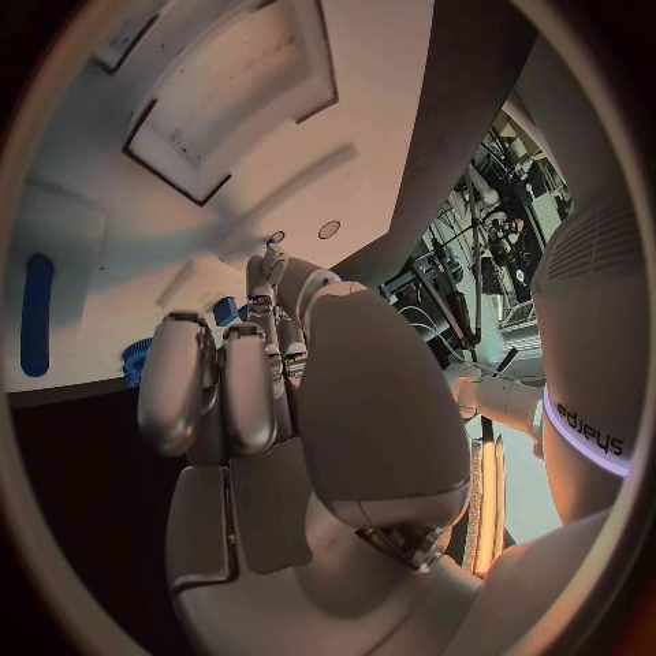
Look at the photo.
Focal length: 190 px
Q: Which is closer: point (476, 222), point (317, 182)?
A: point (317, 182)
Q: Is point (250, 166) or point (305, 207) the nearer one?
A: point (250, 166)
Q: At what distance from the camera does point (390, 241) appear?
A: 29.9cm
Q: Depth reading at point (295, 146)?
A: 8.0cm
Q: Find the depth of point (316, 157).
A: 9.1cm
